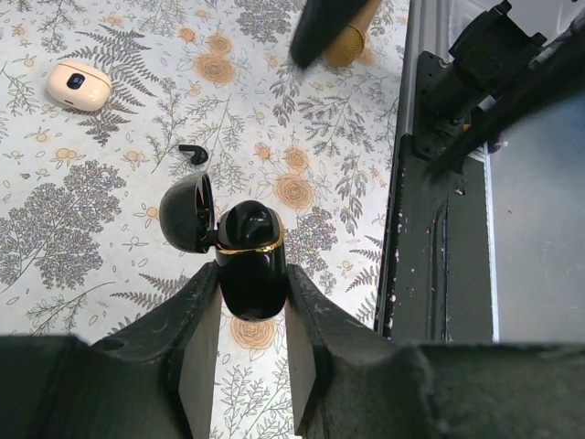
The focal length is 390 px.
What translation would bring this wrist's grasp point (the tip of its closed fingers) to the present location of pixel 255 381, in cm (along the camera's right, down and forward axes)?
(-1.5, 11.2, 16.9)

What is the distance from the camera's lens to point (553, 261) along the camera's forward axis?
512 millimetres

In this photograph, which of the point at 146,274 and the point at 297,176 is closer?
the point at 146,274

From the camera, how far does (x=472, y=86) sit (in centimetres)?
49.0

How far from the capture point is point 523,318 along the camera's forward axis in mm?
452

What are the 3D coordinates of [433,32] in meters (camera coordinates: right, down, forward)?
(0.223, -0.297, 0.646)

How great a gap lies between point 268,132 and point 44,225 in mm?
241

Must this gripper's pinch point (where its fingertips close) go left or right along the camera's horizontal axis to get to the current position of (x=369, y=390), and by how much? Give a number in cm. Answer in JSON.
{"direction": "right", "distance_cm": 2.5}

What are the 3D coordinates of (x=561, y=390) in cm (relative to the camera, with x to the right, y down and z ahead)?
(2.1, 1.4, 3.3)

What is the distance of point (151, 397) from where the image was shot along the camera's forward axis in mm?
51

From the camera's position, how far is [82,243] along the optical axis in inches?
12.20

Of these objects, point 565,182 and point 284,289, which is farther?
point 565,182

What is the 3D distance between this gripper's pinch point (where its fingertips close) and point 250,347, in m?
0.201

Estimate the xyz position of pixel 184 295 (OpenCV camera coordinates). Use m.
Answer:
(-0.029, 0.021, 0.104)

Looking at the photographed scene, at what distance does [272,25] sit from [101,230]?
1.160ft

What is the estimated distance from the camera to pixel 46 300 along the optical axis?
283 mm

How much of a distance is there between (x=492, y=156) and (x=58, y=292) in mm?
543

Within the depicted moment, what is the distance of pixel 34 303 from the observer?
10.97 inches

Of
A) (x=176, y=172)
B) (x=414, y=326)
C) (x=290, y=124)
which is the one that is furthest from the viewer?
(x=290, y=124)

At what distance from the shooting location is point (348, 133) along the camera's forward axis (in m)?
0.478

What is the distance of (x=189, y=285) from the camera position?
0.372ft

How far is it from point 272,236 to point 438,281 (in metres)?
0.353

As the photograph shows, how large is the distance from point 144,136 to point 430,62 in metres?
0.434

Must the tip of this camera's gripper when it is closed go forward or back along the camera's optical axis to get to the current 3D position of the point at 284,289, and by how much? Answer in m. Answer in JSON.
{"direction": "back", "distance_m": 0.020}

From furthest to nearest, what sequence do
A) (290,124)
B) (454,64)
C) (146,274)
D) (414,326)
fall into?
(454,64), (290,124), (414,326), (146,274)

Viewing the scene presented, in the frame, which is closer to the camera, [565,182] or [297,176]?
[297,176]

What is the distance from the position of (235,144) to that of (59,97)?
17.1cm
